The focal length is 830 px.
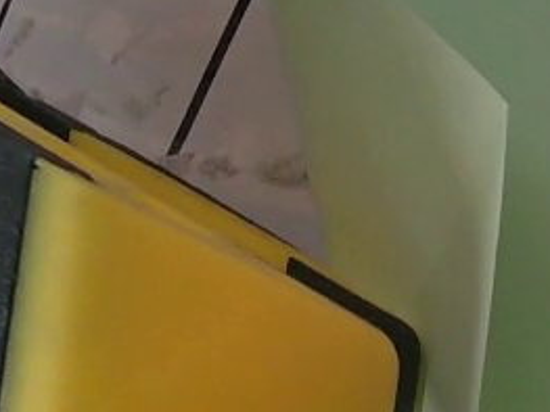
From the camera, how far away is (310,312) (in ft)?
0.25

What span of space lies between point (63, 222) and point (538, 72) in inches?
3.37

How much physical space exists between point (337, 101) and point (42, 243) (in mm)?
97

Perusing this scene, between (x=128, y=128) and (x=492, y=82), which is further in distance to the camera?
(x=128, y=128)

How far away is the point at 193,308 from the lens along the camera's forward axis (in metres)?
0.07

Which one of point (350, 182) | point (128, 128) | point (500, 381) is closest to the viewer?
point (500, 381)

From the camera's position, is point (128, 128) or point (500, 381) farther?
point (128, 128)

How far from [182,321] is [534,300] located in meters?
0.07

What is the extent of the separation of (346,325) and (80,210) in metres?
0.03

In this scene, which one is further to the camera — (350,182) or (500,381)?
(350,182)

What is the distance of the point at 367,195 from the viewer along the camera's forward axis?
14.2cm

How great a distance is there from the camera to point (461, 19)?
0.450ft

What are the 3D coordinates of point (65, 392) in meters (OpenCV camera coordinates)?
(-0.015, 0.014, 0.062)

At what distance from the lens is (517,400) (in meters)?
0.12

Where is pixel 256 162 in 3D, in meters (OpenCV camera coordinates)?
(-0.003, -0.008, 0.166)

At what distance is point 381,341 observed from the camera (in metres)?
0.08

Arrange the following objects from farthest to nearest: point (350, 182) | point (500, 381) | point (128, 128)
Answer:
point (128, 128) → point (350, 182) → point (500, 381)

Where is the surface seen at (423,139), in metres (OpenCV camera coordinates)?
(0.024, -0.011, 0.135)

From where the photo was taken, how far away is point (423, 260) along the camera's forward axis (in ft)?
0.43

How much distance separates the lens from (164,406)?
0.219ft

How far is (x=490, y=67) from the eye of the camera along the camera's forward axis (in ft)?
0.43

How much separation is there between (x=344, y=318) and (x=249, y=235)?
0.159 ft

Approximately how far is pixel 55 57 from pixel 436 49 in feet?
0.41
